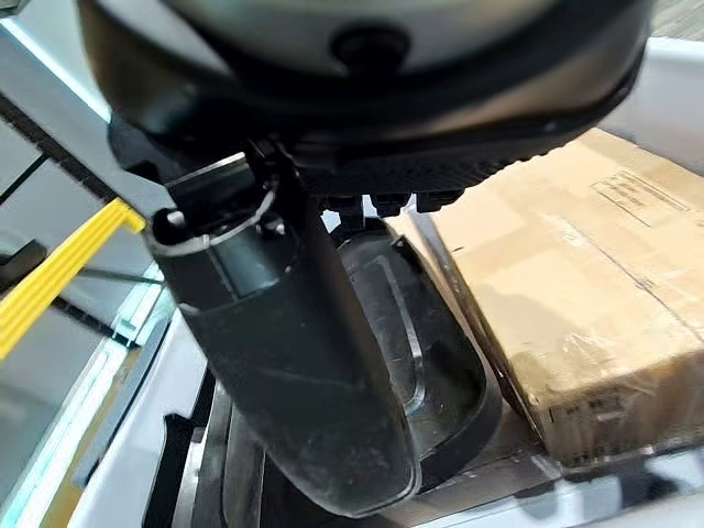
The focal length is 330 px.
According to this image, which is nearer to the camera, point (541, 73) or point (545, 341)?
point (541, 73)

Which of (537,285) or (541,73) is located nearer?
(541,73)

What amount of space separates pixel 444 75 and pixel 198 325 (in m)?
0.059

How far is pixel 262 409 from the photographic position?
70 mm

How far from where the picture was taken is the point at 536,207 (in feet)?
0.954

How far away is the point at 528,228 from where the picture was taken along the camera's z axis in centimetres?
27.9

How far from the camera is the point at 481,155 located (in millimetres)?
63

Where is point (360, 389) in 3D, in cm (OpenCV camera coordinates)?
(0.2, 2.5, 7.2)

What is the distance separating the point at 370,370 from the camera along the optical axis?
7.3 cm

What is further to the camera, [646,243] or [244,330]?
[646,243]

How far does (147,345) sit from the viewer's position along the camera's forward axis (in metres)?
0.380

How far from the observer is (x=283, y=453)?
7.5 cm

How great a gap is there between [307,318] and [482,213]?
0.292m

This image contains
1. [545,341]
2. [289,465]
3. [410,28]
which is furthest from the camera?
[545,341]

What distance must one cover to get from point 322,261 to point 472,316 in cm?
21.6

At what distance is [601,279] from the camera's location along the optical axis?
8.58 inches

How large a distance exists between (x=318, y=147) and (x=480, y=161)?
32 mm

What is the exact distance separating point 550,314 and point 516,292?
29 millimetres

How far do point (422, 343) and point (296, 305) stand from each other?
0.195 meters

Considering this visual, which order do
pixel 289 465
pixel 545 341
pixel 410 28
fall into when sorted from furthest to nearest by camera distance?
pixel 545 341
pixel 289 465
pixel 410 28

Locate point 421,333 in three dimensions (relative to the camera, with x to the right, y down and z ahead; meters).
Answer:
(0.053, 0.045, 0.247)

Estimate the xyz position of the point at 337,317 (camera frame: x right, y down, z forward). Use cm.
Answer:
(-0.3, 0.9, 6.8)

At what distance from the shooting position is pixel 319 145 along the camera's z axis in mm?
62
